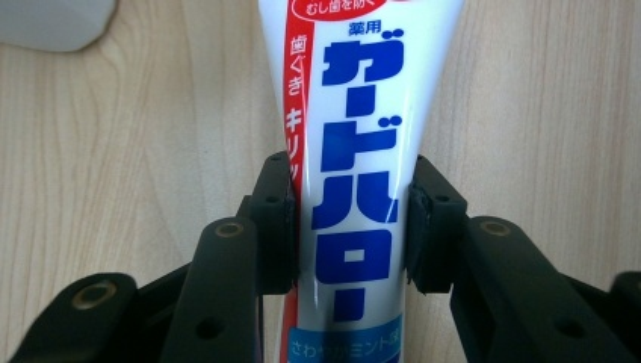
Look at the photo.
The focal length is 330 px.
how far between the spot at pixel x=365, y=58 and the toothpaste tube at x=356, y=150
roughly 2.3 centimetres
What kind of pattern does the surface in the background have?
Light wood grain
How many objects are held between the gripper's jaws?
One object is held between the jaws.
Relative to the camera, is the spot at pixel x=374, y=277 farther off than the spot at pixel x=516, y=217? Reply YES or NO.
NO
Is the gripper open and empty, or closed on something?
The gripper is closed on an object, holding it between its two jaws.
